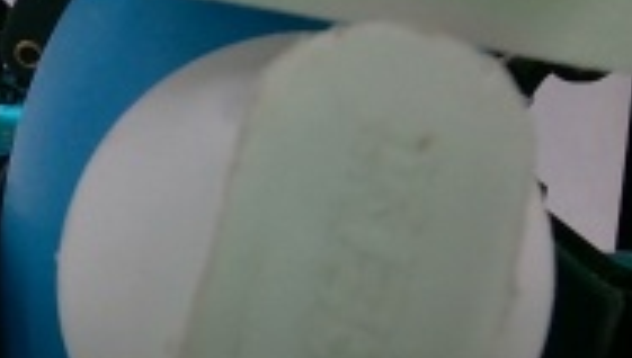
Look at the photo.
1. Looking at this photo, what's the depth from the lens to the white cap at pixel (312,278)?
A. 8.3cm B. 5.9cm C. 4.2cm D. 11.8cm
B. 5.9cm
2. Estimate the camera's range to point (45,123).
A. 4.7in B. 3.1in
B. 3.1in
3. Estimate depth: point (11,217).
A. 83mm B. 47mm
A. 83mm
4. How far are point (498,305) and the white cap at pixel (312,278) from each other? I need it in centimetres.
1.6cm.
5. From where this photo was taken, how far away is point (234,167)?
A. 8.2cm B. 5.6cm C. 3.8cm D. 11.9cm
B. 5.6cm
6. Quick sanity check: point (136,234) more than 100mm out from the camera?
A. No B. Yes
A. No
